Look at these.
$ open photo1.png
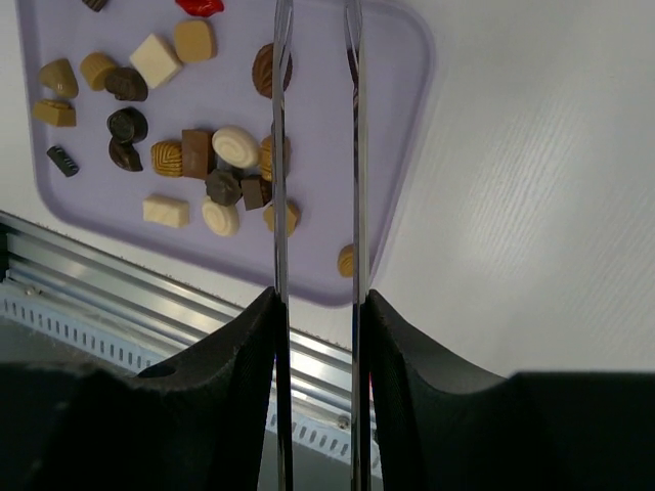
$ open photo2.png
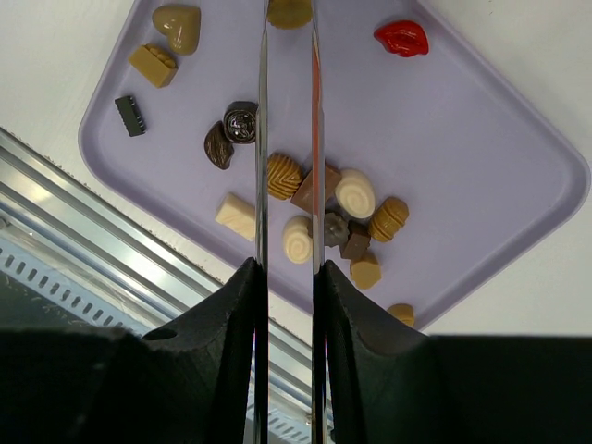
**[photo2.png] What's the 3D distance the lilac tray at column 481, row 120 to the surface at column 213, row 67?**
approximately 17.8 centimetres

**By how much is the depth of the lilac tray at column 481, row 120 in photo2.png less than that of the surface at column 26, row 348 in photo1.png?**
22.2 centimetres

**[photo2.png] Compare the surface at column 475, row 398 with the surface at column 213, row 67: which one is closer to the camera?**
the surface at column 475, row 398

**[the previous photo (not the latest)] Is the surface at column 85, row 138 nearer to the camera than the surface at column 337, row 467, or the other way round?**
the surface at column 85, row 138

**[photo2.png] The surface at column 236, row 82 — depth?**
approximately 23.5 centimetres

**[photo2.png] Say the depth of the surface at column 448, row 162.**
approximately 24.9 centimetres

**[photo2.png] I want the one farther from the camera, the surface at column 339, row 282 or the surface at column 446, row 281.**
the surface at column 446, row 281

